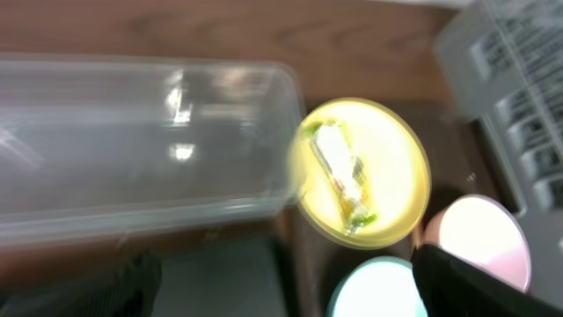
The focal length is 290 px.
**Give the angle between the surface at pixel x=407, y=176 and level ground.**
28°

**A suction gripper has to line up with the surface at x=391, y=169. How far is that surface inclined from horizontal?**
6°

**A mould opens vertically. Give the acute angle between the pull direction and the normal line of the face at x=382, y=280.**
53°

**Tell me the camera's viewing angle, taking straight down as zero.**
24°

